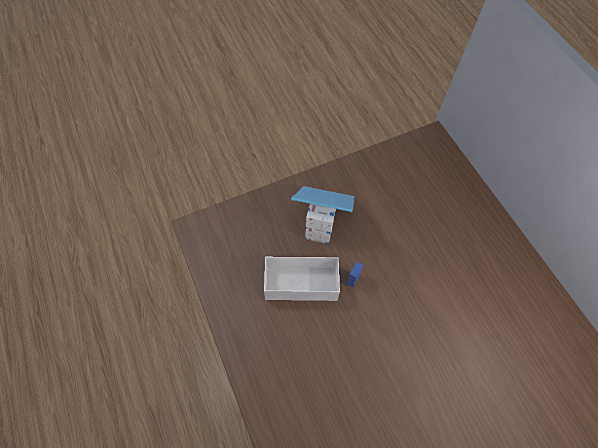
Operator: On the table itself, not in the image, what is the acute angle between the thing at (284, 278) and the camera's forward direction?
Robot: Approx. 89 deg.
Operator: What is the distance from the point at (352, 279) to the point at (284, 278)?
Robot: Approx. 6.1 inches.
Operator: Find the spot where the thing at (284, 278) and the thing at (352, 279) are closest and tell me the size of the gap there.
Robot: Approx. 0.9 inches.
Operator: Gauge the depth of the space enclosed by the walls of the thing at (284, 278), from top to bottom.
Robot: Approx. 2.3 inches.
